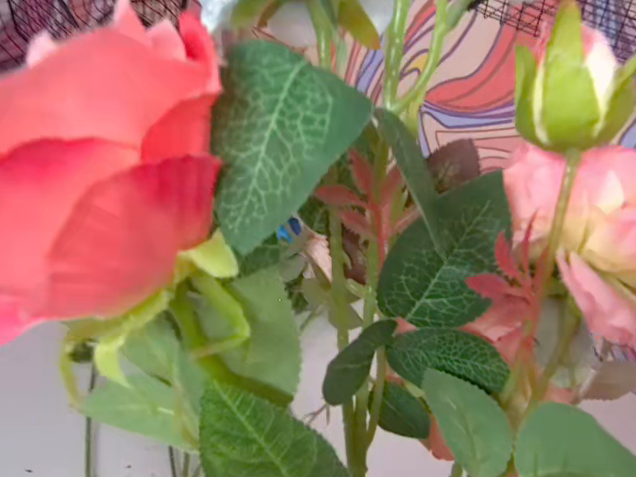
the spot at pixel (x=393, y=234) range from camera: 168 millimetres
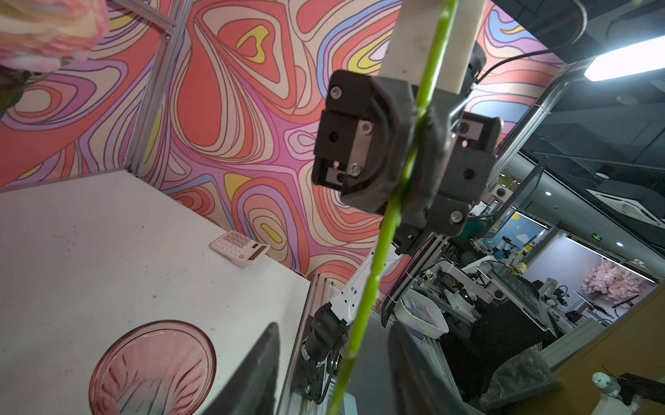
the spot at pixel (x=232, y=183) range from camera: 804 millimetres
